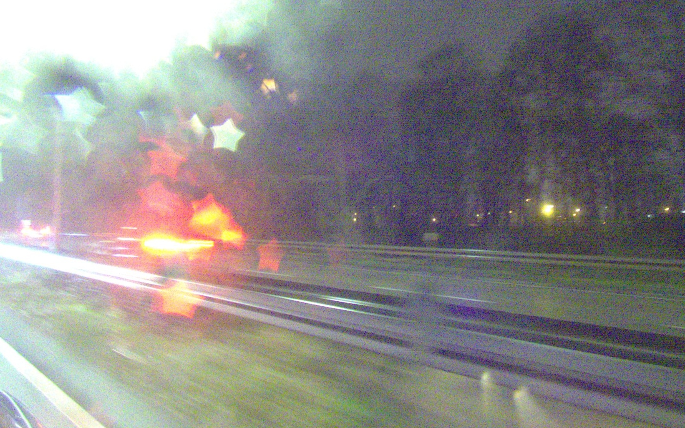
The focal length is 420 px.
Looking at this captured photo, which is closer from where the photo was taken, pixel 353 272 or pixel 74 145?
pixel 353 272

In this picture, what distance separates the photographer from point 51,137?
9693mm

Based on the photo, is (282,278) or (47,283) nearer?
(47,283)

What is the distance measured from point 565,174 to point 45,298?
32.3m

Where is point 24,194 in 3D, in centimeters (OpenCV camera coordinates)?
(-5097, -308, 6839)

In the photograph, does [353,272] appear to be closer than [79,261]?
No

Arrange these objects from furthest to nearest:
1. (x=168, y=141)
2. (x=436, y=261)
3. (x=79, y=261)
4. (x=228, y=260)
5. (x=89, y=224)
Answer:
(x=168, y=141)
(x=89, y=224)
(x=436, y=261)
(x=228, y=260)
(x=79, y=261)

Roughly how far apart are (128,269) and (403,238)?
1814 centimetres

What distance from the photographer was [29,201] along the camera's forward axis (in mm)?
63268

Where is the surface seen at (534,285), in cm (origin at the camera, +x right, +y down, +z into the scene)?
(517, 186, 1104)

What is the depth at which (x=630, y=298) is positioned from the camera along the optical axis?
884 cm

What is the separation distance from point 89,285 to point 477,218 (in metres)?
26.1

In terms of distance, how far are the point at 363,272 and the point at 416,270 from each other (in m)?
1.78

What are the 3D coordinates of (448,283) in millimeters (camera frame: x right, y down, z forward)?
(2852, 1799, 11055)

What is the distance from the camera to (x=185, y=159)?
5577 cm

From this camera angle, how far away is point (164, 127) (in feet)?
207

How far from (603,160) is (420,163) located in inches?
1657

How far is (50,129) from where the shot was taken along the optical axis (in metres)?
9.67

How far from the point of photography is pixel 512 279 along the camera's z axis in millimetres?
11771

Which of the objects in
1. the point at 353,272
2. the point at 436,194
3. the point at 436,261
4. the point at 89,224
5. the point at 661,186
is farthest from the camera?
the point at 89,224

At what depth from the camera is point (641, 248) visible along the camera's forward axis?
13.3 m

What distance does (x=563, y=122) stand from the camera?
2959 centimetres

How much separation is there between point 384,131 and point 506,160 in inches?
811
